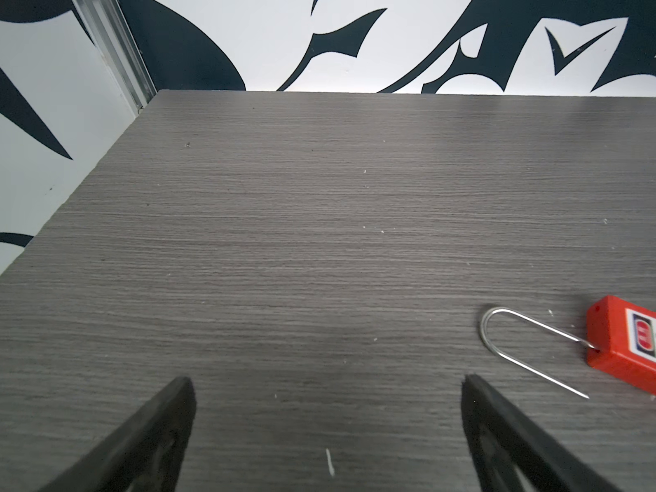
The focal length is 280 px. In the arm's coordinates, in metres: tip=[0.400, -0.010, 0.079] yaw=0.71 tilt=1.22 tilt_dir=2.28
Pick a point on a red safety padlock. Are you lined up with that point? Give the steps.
Red safety padlock: pixel (648, 349)
Going straight down, the gripper lands at: (323, 436)
Offset right in the picture ≈ 0.176 m
Offset up in the picture ≈ 0.031 m
Picture right, in the arm's axes = (cos(yaw), sin(yaw)) = (cos(0.71), sin(0.71)) = (0.758, 0.652)
Picture up, in the arm's axes = (-sin(yaw), cos(yaw)) = (-0.652, 0.758)
Move = offset right × picture right + offset up × picture up = 0.176 × (0.758, 0.652) + 0.031 × (-0.652, 0.758) = (0.113, 0.138) m
Target = tip + move = (0.400, -0.010) + (0.113, 0.138) = (0.513, 0.128) m
Distance to move = √(0.113² + 0.138²) = 0.178 m
Lined up (within 0.02 m)? 0.178 ≥ 0.02, so no
